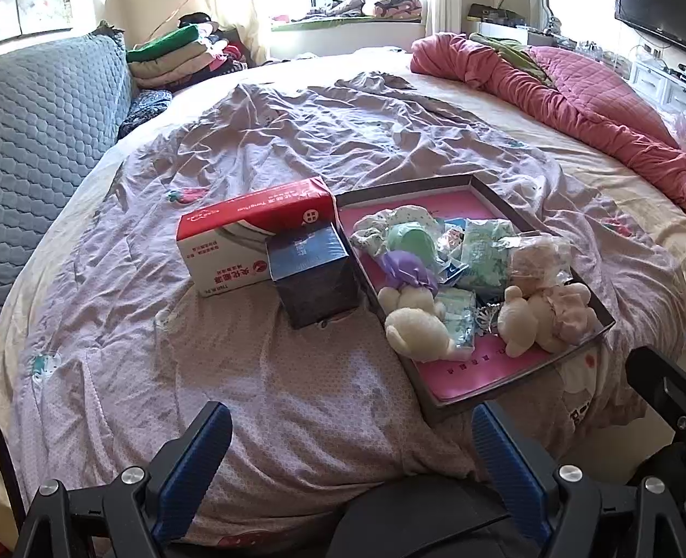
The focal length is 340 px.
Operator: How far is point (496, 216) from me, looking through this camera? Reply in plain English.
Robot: It's 0.431 m away.
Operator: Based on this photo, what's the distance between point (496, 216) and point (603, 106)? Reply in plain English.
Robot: ~0.668 m
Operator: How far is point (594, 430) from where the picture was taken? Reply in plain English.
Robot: The camera is 0.277 m from point (594, 430).
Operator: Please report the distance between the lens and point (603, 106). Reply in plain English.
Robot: It's roughly 0.622 m from the lens.
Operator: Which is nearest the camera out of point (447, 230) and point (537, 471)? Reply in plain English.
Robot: It looks like point (537, 471) is nearer.
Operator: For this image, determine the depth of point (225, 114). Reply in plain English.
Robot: Close to 0.703 m.
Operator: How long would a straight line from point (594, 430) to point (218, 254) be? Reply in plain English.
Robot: I'd say 0.478 m.
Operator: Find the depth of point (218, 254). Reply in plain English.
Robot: I'd say 0.347 m.
